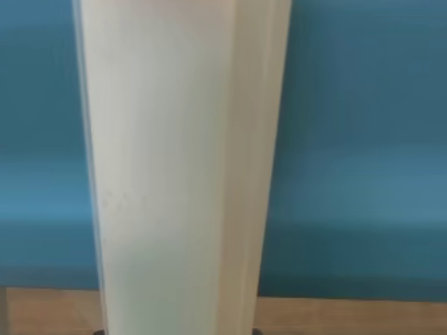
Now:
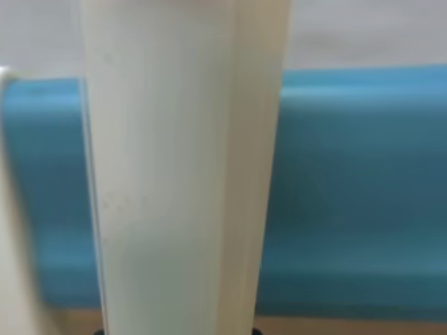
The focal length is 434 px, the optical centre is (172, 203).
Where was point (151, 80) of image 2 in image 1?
moved
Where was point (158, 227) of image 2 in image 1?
moved
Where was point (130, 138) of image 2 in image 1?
moved
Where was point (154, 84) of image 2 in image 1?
moved
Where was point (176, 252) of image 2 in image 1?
moved
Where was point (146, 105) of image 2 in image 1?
moved
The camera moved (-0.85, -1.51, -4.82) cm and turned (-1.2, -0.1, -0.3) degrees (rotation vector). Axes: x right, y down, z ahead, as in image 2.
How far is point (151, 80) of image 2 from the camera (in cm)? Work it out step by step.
Match in image 1: it moved, so can't triangulate
Depth by eye ~ 5.1 cm
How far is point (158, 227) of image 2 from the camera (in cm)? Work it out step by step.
Match in image 1: it moved, so can't triangulate
Depth by eye ~ 5.8 cm
